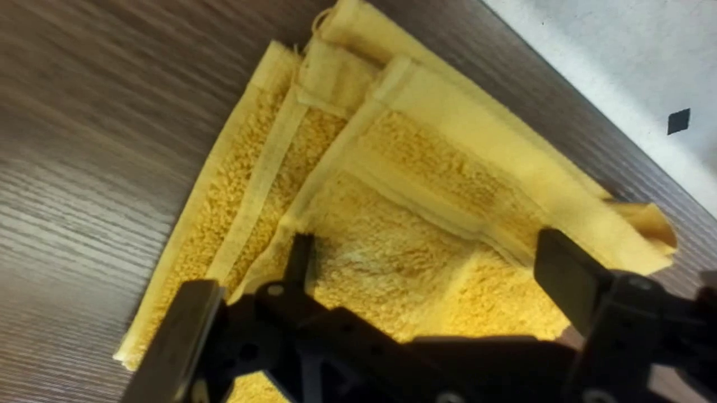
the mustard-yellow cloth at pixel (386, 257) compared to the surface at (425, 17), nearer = surface at (425, 17)
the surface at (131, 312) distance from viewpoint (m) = 0.174
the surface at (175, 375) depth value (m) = 0.081
